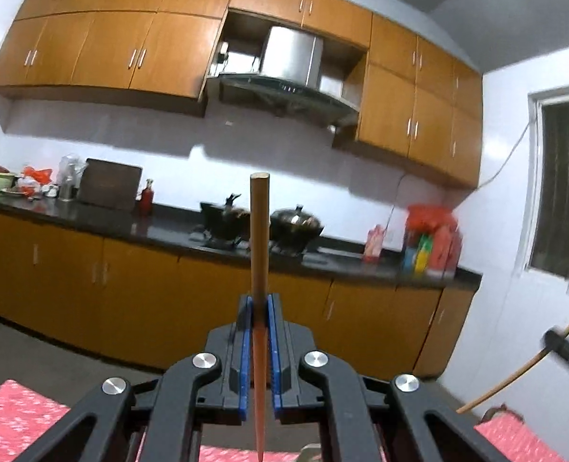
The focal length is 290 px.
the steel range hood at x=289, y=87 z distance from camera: 1.41 m
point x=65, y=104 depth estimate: 1.51 m
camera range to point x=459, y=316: 1.74 m
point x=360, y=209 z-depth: 2.07 m
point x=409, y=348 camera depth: 1.66 m
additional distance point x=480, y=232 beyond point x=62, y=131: 0.28 m
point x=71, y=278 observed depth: 1.16 m
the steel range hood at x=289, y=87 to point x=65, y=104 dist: 1.58 m
